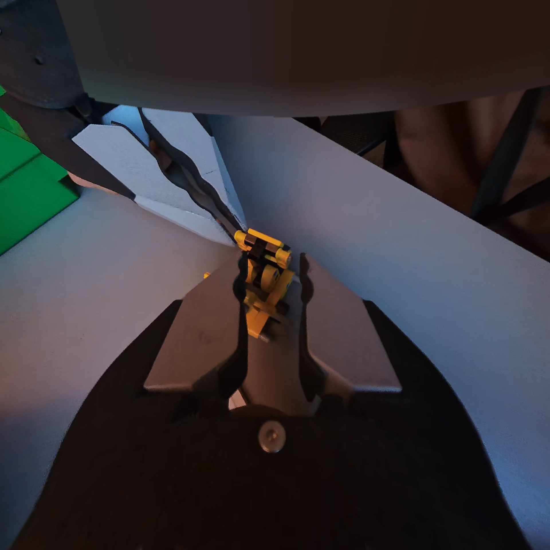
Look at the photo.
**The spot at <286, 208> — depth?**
0.204 metres.

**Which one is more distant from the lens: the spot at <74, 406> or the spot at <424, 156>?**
The spot at <424, 156>.

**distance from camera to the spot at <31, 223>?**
0.228 metres.

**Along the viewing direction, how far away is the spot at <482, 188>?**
0.182 metres.

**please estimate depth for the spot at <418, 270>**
0.168 metres.

